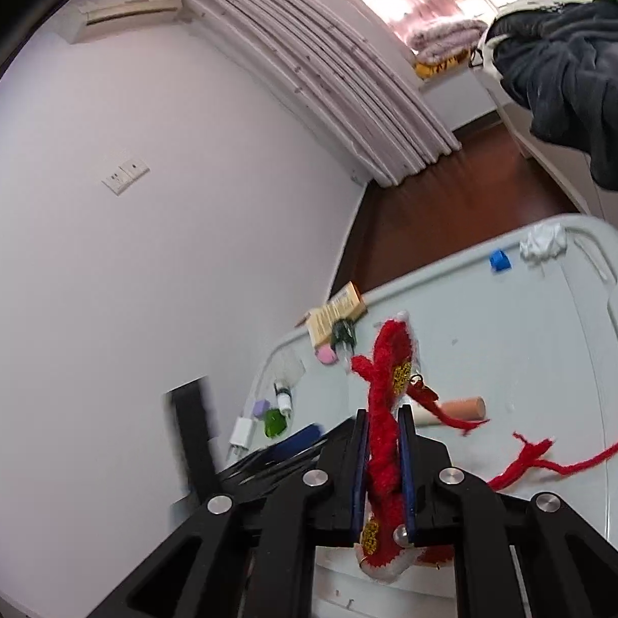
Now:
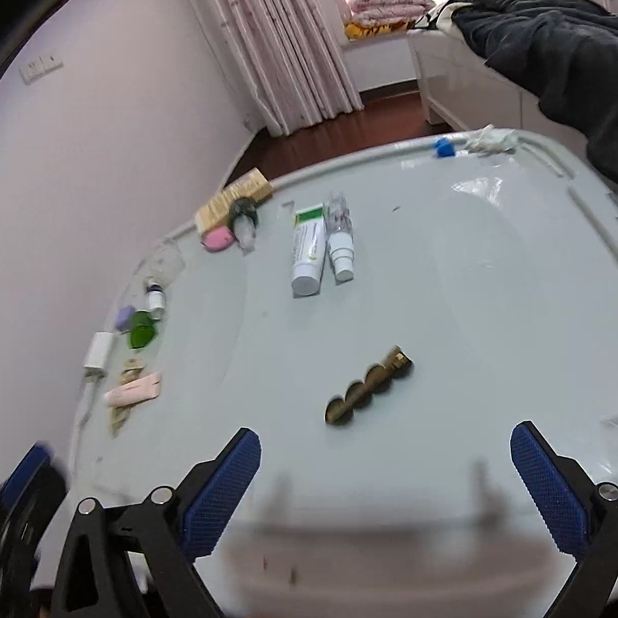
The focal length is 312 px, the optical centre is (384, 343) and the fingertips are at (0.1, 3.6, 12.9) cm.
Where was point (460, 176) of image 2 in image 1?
[512, 294]
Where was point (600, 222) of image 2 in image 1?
out of view
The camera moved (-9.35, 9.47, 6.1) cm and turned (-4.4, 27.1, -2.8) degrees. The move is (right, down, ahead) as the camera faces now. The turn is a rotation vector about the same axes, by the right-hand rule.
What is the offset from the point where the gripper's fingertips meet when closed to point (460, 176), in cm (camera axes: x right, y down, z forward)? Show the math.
Same point in image 1: (512, 294)
Lens distortion: too large to triangulate
Depth ≈ 27.0 cm
Right of the camera ≈ 7.5 cm
Down from the camera ≈ -16.5 cm
From the fingertips = (right, down, depth) - fingertips = (7.5, -16.5, 27.0) - (0.1, 3.6, 12.9) = (7.4, -20.1, 14.1) cm
Would closing now pinch that exact spot? no
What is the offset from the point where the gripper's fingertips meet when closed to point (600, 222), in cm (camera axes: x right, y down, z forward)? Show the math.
Same point in image 1: out of view, so can't triangulate
Depth ≈ 19.5 cm
Right of the camera ≈ 17.6 cm
Down from the camera ≈ -9.9 cm
From the fingertips = (right, down, depth) - fingertips = (17.6, -9.9, 19.5) - (0.1, 3.6, 12.9) = (17.5, -13.5, 6.6) cm
Would closing now pinch that exact spot? no
